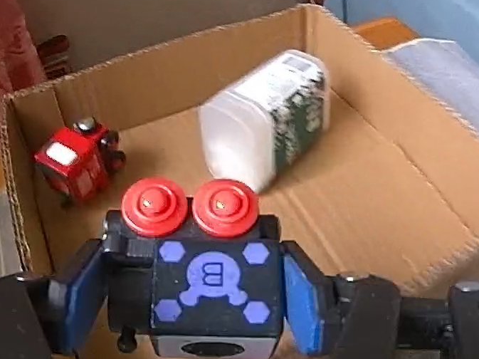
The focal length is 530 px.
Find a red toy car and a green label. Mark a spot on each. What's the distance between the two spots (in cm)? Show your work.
Red toy car: pixel (79, 161), depth ≈ 30.9 cm
Green label: pixel (302, 125), depth ≈ 33.6 cm
Gap across the image ≈ 13.9 cm
Depth gap = 33.6 − 30.9 = 2.7 cm
Total distance = √(gap across the image² + depth gap²) = √(13.9² + 2.7²) = 14.2 cm
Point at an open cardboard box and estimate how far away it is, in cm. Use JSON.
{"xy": [449, 189], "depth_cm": 30.3}
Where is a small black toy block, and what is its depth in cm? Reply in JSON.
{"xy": [214, 300], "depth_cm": 12.8}
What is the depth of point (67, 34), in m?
1.132
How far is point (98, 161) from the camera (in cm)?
32.4
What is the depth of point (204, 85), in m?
0.409
